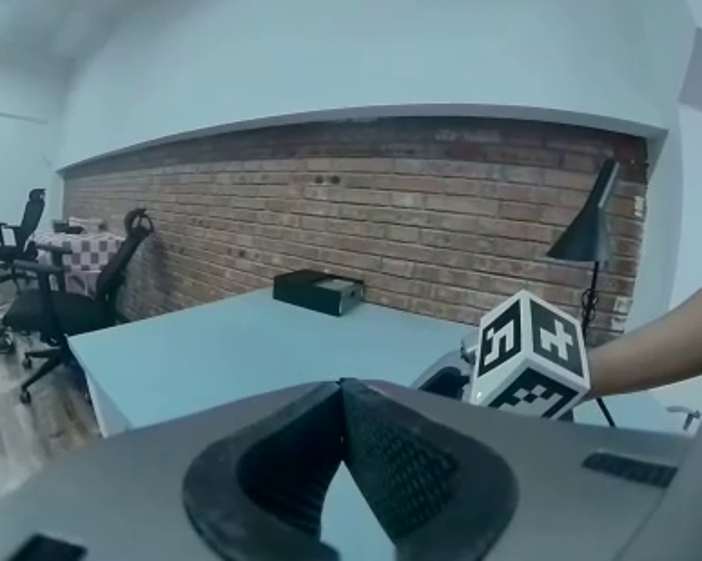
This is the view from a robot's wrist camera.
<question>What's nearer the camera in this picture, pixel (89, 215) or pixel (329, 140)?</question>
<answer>pixel (329, 140)</answer>
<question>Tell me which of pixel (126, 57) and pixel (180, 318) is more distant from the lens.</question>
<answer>pixel (126, 57)</answer>
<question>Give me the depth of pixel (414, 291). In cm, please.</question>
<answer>95.0</answer>
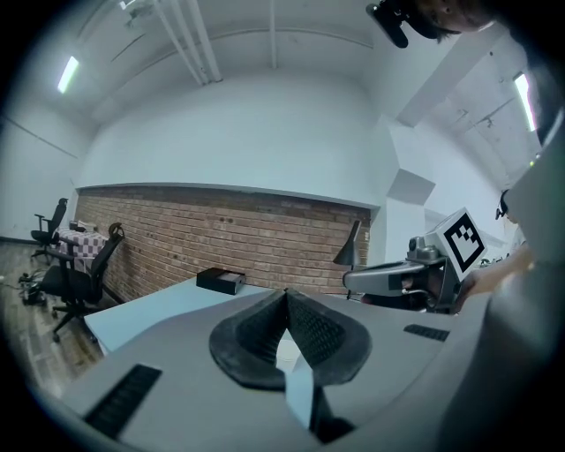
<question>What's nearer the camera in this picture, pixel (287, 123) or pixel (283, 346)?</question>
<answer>pixel (283, 346)</answer>
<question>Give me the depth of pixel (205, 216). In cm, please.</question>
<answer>96.4</answer>
